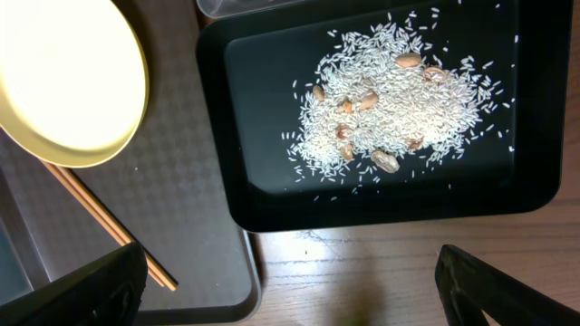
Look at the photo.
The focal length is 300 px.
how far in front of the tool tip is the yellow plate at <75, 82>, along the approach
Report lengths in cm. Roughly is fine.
about 23 cm
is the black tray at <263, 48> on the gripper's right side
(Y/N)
N
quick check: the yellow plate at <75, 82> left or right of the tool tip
left
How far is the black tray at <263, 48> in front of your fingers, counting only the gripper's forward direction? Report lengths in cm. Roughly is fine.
about 21 cm
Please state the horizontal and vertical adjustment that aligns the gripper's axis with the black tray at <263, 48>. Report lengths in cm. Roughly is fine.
left 2 cm, up 5 cm
